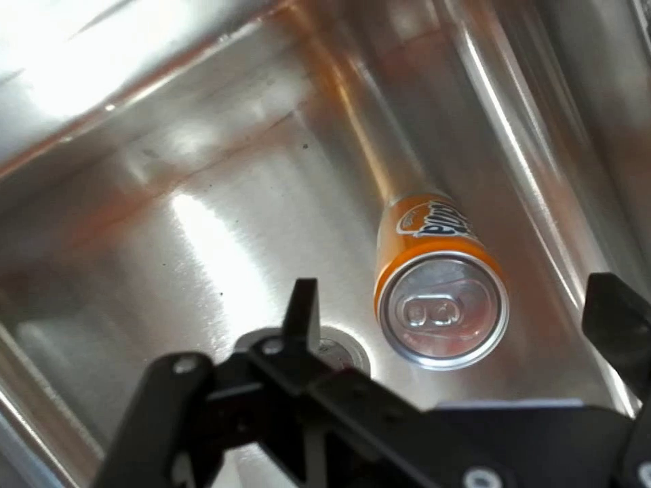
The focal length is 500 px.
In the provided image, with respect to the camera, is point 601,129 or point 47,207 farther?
point 47,207

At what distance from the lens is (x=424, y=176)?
0.276 metres

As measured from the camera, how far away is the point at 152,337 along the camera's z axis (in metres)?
0.321

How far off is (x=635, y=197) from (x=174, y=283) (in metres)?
0.260

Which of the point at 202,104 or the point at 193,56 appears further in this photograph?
the point at 202,104

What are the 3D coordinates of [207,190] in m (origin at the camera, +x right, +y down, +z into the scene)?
(-0.067, -0.030, 0.288)

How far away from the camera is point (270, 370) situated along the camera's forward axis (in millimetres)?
109

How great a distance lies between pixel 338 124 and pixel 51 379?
0.804ft

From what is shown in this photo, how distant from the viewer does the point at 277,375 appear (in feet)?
0.349

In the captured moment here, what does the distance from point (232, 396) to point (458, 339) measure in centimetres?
10.5

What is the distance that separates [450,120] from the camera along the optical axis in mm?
266

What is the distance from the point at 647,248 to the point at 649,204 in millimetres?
37

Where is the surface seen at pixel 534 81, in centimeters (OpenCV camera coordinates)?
(10.7, -8.4, 25.0)

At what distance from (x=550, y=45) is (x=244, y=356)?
216 mm

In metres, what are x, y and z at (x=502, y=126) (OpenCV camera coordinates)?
(0.095, -0.063, 0.263)

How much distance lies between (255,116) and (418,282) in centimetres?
13.9

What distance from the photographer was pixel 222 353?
32.0 centimetres

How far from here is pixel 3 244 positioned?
0.294m

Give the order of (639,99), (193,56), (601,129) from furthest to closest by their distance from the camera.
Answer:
(601,129)
(639,99)
(193,56)

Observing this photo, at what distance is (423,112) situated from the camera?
0.266m

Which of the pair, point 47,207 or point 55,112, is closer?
point 55,112

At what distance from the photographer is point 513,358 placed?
11.93 inches

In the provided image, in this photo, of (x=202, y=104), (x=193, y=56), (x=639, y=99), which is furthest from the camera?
(x=202, y=104)
